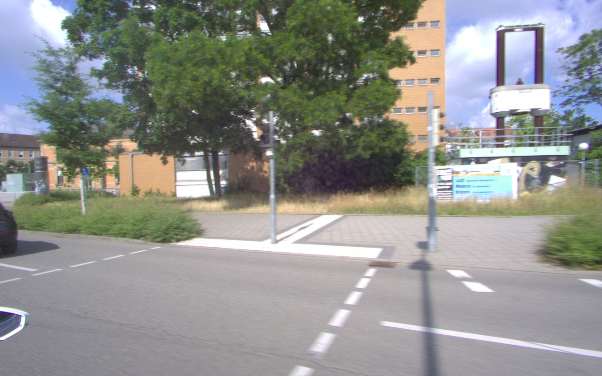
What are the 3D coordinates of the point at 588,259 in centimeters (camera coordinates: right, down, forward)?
(499, 111, 534)

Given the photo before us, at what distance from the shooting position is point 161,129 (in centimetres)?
1887

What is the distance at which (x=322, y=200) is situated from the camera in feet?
61.4

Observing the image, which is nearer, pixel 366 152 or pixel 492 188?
pixel 492 188

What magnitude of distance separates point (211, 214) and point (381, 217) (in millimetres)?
8259

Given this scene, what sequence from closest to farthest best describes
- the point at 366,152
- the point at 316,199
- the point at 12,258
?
the point at 12,258 < the point at 366,152 < the point at 316,199

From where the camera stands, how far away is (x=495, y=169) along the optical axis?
1386 centimetres

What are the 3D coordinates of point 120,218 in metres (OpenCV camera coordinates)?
(-5.99, 0.79, 10.21)

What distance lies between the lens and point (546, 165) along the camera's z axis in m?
14.5

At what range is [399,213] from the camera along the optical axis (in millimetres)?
12941

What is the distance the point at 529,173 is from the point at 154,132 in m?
20.0

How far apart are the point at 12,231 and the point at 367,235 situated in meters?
9.10

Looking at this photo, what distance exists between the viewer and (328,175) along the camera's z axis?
2556 cm

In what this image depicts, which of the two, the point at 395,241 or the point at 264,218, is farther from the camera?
the point at 264,218

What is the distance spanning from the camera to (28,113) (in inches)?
409

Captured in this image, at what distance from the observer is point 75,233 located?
1095 centimetres

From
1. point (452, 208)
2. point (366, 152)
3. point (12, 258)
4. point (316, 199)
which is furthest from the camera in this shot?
point (316, 199)

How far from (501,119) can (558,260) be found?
1762 cm

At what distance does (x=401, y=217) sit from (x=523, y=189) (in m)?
7.12

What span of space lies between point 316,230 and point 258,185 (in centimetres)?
2119

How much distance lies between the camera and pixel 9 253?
7847 millimetres

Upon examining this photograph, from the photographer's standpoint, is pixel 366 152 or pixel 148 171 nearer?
pixel 366 152

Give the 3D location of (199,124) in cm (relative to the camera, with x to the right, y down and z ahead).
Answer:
(-511, -335, 1544)
